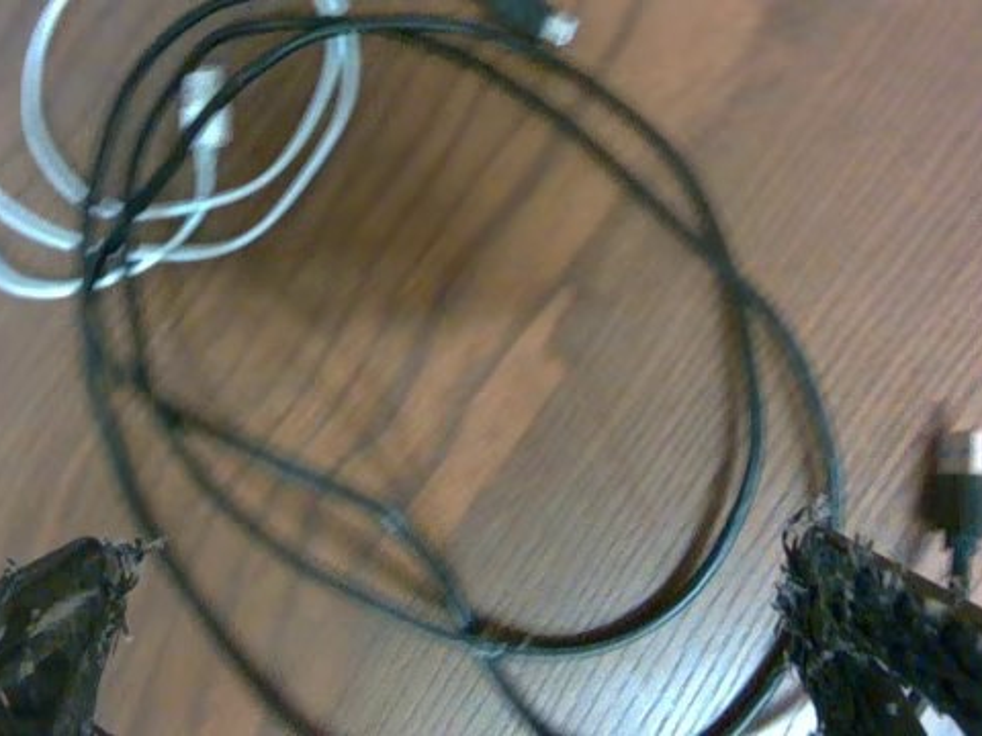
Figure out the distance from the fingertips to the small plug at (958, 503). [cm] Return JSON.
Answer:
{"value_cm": 17.9}
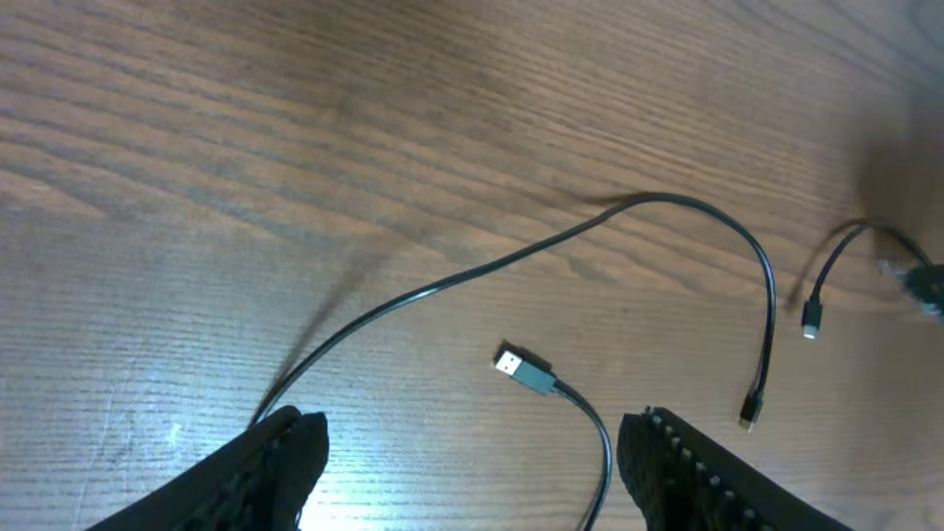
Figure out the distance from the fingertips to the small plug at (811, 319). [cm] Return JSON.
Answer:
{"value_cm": 39.1}
